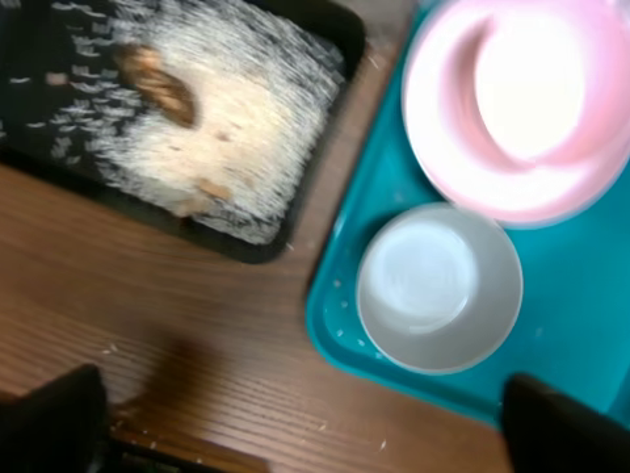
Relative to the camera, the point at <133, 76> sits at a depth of 299 mm.
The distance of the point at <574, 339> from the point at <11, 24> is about 505 mm.
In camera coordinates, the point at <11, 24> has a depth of 299 mm.
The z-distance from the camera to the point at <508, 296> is 318 mm.
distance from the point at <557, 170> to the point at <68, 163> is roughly 371 mm
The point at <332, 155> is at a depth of 332 mm.
